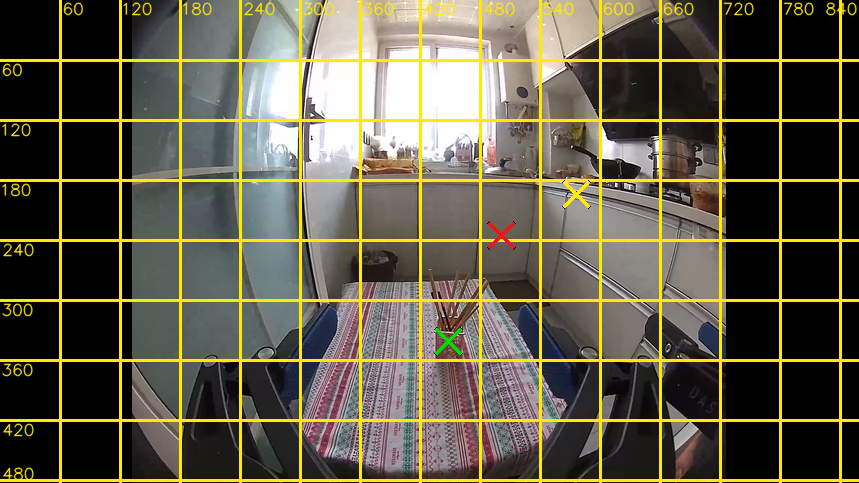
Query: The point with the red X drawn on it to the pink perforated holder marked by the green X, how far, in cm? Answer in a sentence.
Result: The actual distance between the point with the red X drawn on it and the pink perforated holder marked by the green X is close to 112.5 cm.
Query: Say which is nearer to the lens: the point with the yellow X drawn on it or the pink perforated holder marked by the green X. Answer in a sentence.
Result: Looking at the point with the yellow X drawn on it and the pink perforated holder marked by the green X, the camera sits closer to the pink perforated holder marked by the green X.
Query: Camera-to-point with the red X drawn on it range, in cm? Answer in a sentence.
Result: The range from the camera to the point with the red X drawn on it is 152.6 cm.
